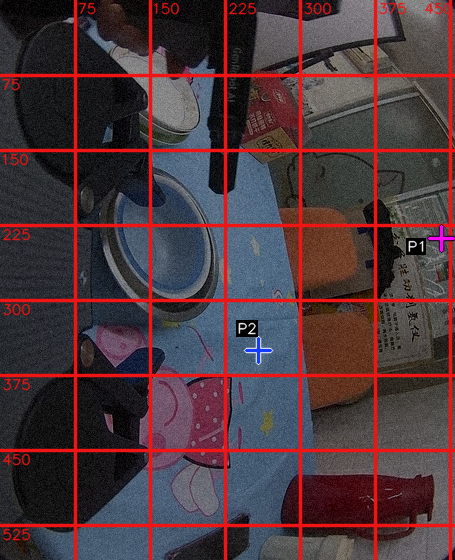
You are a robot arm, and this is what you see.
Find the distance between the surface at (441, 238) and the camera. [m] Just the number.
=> 1.057
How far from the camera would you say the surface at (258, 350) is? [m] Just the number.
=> 0.396
